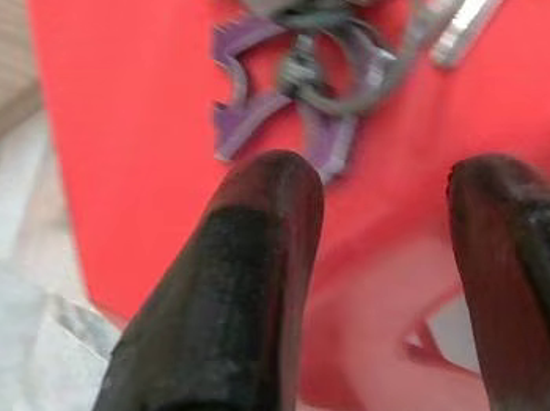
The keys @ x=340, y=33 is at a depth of 0.153 m.
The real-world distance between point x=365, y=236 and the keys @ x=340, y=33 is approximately 0.050 m.
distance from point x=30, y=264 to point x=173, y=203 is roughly 0.879 m
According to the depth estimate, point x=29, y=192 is 1.046 m from the camera.
